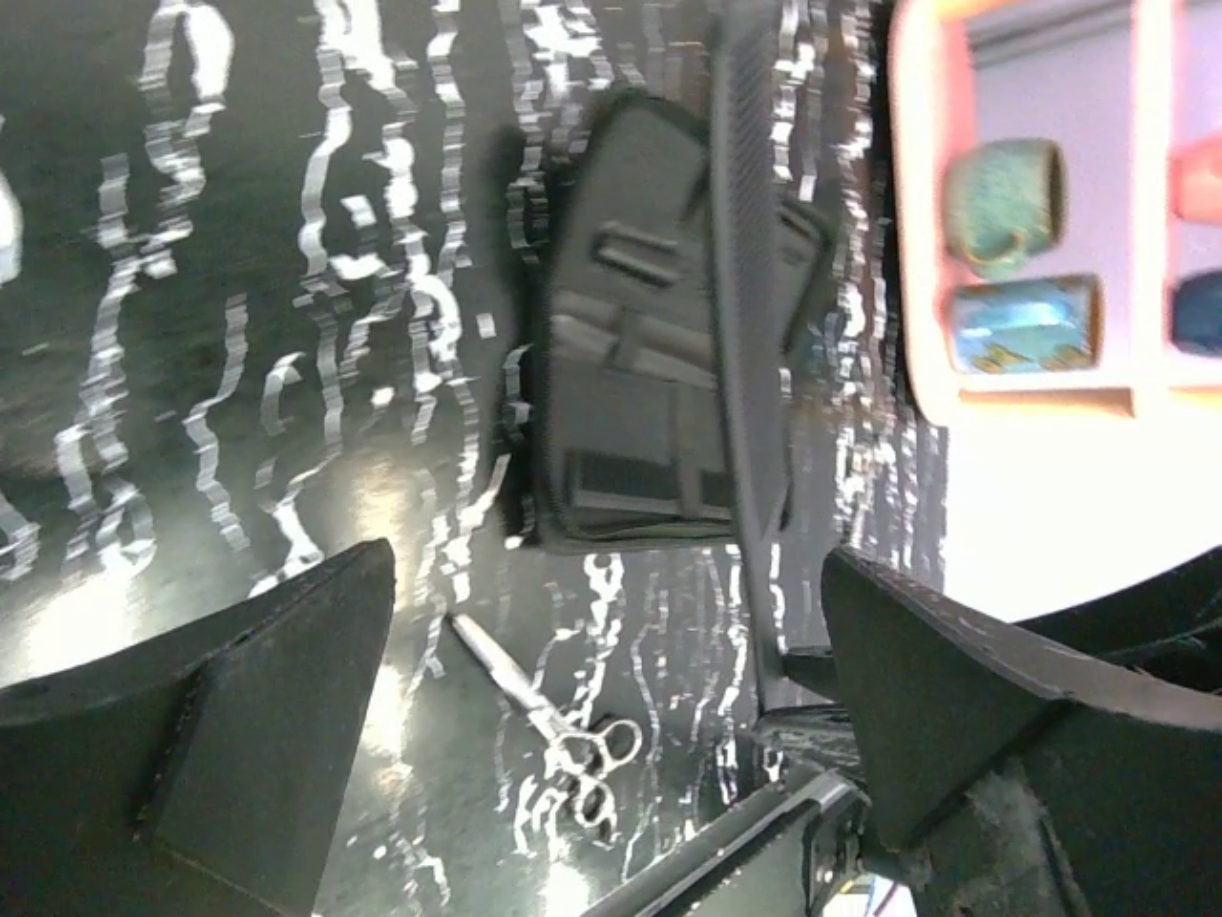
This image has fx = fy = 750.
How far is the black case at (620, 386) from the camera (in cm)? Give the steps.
Actual size ≈ 19.8 cm
Edges: (600, 115), (633, 547)
Size in pixels = √((633 − 600)² + (547 − 115)²) = 433 px
Depth = focal length × actual size ÷ size in pixels = 750 × 19.8 ÷ 433 = 34.3 cm
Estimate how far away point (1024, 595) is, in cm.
83.5
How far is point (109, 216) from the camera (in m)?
0.211
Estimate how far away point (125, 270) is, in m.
0.215
